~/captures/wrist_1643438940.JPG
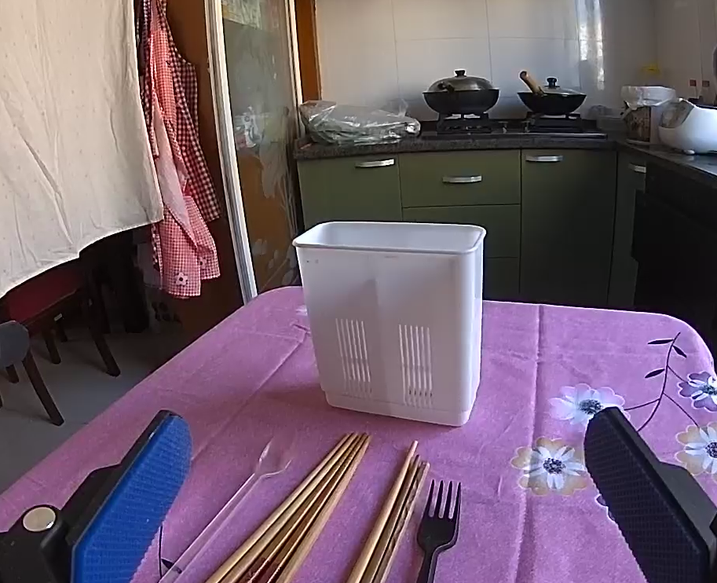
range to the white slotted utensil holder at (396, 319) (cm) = 36.7
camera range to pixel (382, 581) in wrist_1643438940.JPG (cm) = 26.0
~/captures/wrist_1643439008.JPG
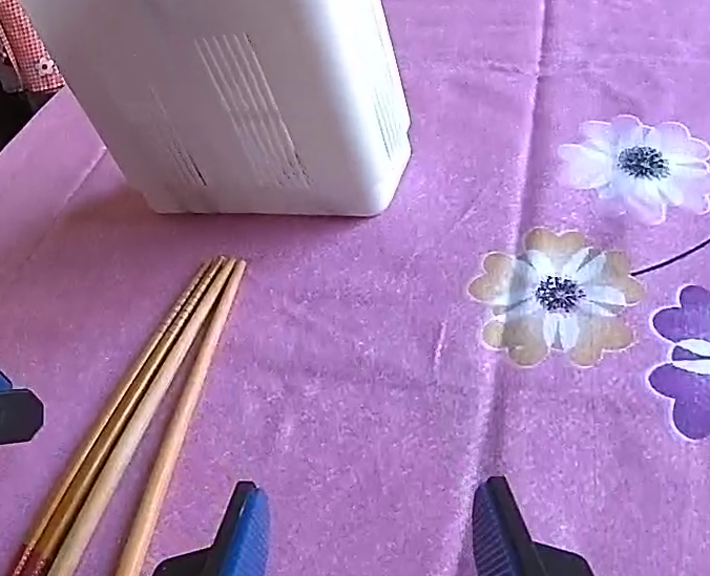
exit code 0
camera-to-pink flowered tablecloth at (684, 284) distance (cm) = 21.4
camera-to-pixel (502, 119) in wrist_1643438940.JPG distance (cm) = 215.4
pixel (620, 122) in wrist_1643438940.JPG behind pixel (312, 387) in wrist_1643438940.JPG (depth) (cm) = 133.8
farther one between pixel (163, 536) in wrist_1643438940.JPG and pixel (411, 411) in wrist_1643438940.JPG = pixel (411, 411) in wrist_1643438940.JPG
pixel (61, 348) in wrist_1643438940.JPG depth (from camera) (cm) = 216.3
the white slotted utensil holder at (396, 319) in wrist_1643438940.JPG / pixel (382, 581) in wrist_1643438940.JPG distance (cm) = 19.1
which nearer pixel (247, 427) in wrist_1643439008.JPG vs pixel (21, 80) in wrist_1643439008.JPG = pixel (247, 427) in wrist_1643439008.JPG
